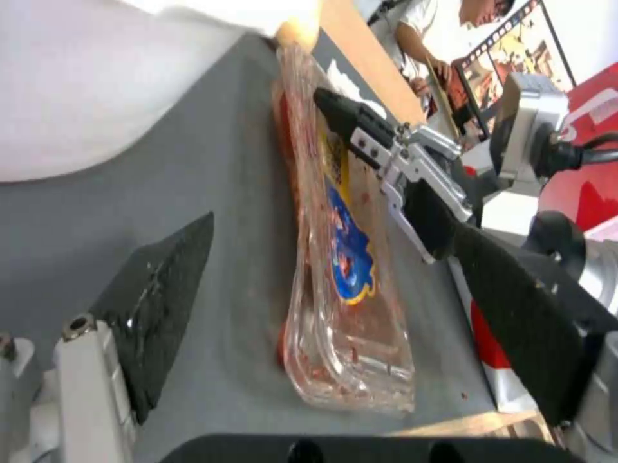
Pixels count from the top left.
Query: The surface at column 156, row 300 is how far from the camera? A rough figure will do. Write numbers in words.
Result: Nine centimetres
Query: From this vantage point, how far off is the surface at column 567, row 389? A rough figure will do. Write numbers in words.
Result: Seven centimetres
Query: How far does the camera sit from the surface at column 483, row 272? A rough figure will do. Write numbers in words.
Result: Ten centimetres
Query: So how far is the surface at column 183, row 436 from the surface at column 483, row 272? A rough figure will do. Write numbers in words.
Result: Twelve centimetres
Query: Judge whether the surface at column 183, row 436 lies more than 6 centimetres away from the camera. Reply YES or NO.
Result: YES
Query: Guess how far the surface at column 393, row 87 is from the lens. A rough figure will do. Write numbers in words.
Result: Sixty-seven centimetres
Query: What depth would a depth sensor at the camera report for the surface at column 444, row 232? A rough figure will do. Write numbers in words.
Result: Twenty-two centimetres
